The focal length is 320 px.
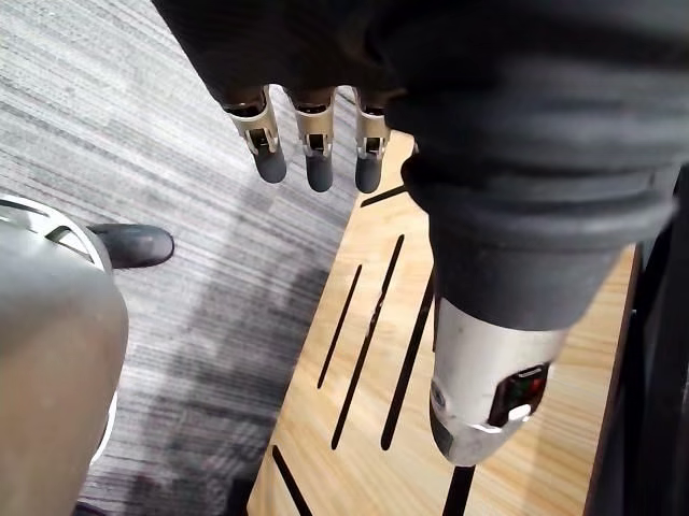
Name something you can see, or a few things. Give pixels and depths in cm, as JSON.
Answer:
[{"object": "grey floor", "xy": [128, 128], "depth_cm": 56.8}]

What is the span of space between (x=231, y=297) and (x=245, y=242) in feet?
0.377

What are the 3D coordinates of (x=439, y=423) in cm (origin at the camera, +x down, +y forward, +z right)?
(4.5, 9.4, 2.5)

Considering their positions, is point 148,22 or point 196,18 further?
point 148,22

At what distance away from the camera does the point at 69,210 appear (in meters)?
0.530

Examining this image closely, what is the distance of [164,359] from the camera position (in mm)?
596

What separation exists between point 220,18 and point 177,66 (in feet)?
2.269

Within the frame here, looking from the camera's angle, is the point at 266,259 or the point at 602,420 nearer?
the point at 602,420

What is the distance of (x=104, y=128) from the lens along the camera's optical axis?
1.810 feet

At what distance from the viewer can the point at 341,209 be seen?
2.532 ft

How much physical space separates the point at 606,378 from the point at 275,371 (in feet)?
2.018

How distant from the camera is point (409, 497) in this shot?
28.8 centimetres

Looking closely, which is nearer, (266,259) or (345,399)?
(345,399)

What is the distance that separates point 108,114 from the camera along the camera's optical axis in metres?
0.554

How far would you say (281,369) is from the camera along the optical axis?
0.706 meters

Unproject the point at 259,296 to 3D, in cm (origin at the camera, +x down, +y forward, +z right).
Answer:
(6.0, 68.2, -19.6)

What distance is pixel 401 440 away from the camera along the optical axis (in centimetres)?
32.2

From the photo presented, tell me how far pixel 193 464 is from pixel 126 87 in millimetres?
700
